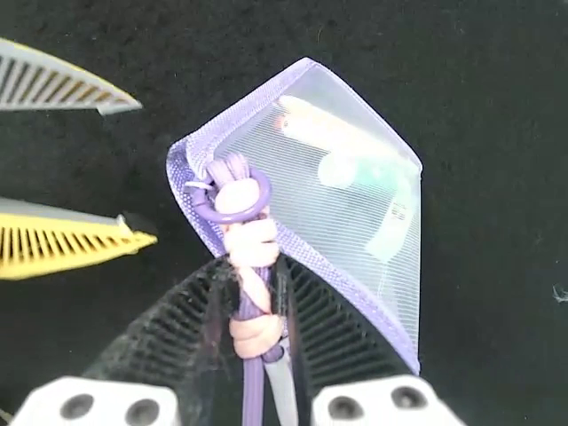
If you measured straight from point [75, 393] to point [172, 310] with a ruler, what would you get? 0.033 m
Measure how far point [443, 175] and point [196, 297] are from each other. 0.286 m
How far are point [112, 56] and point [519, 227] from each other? 0.363 m
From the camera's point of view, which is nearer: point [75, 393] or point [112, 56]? Point [75, 393]
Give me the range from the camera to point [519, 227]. 0.359 m
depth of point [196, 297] 0.115 m
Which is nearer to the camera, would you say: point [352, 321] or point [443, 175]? Point [352, 321]
